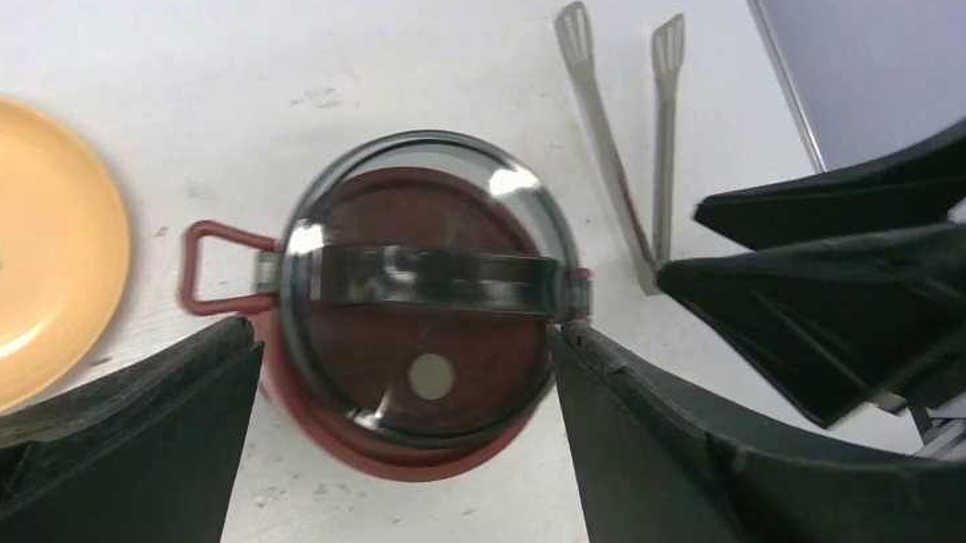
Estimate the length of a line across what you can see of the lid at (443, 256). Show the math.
True size ≈ 14.0 cm
Opposite edges: (360, 426), (496, 149)
Apparent size = sqrt((496 - 360)^2 + (426 - 149)^2) = 309 px
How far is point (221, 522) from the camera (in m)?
0.121
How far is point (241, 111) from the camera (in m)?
0.426
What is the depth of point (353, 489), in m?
0.404
